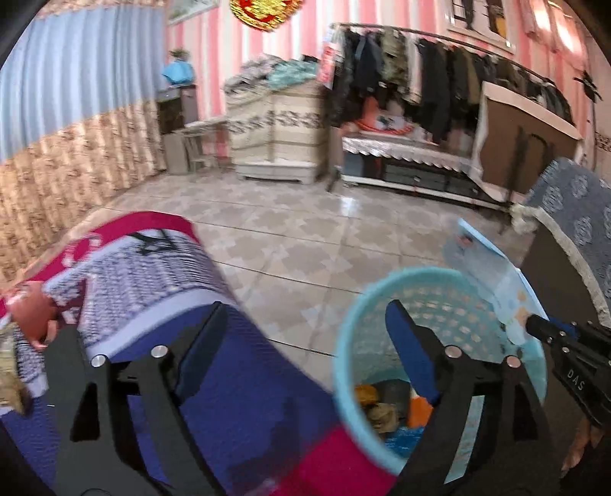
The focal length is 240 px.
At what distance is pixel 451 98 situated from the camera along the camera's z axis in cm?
113.7

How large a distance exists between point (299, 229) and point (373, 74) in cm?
115.8

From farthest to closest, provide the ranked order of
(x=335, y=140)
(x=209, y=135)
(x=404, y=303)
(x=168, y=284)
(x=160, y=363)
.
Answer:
1. (x=209, y=135)
2. (x=335, y=140)
3. (x=404, y=303)
4. (x=168, y=284)
5. (x=160, y=363)

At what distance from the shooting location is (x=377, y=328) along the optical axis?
277 millimetres

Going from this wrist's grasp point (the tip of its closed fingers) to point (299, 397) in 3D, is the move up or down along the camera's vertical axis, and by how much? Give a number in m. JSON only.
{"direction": "down", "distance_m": 0.085}

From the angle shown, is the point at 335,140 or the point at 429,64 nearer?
the point at 429,64

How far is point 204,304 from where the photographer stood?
0.730 ft

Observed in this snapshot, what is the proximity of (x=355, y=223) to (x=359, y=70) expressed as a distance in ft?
3.388

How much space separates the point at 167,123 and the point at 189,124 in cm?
47.9

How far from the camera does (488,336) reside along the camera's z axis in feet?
0.761

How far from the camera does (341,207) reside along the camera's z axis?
5.055 ft

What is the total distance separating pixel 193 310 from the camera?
0.209m

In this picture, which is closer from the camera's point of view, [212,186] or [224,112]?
[212,186]

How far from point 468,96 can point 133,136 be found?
3079 mm

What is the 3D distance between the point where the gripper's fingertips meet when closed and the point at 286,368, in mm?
94

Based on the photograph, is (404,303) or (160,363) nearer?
(160,363)

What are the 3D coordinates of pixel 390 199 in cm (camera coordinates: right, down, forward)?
(63.3, -32.2, 166.3)

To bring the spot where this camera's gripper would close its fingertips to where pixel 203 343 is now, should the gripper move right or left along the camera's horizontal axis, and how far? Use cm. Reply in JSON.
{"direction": "left", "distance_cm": 4.1}

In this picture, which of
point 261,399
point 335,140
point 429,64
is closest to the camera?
point 261,399

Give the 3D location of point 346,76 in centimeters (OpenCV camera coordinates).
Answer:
(26.5, -108.8, 124.3)

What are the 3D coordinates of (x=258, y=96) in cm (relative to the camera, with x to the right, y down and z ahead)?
(-35.9, -111.7, 152.5)

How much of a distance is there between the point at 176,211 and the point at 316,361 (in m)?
1.444

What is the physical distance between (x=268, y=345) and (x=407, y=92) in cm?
171.6

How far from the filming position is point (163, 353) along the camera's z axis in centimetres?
6.6

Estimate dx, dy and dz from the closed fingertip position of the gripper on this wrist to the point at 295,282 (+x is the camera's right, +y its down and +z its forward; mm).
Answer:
(-41, 130, 832)

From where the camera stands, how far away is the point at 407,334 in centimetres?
8.6

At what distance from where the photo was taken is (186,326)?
0.626 ft
